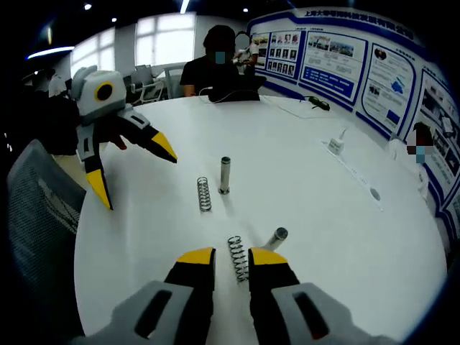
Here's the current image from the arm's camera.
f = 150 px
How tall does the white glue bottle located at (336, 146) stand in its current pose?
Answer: 42 millimetres
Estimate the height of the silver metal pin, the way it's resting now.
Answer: 57 millimetres
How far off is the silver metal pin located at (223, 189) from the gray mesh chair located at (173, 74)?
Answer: 1171 millimetres
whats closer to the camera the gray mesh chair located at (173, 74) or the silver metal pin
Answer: The silver metal pin
